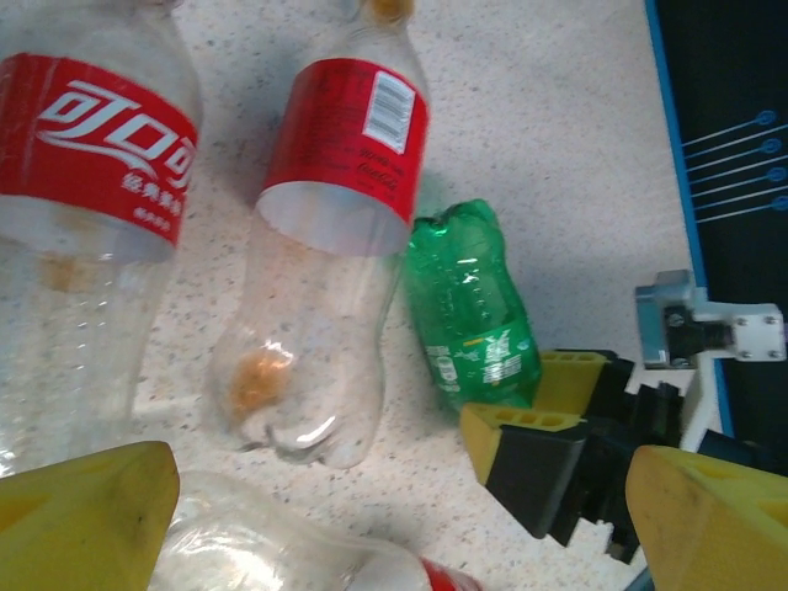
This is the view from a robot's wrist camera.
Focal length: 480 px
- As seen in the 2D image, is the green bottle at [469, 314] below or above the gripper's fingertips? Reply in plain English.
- In the 2D image, the green bottle at [469, 314] is above the gripper's fingertips.
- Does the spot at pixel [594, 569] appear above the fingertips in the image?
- No.
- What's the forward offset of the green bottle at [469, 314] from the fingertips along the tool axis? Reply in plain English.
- Only counting the approach direction, the green bottle at [469, 314] is forward of the fingertip plane by 15.1 cm.
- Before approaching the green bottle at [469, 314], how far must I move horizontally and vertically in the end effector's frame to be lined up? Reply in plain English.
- The sideways and vertical offset from the gripper's axis to the green bottle at [469, 314] is 3.5 cm right and 5.0 cm down.
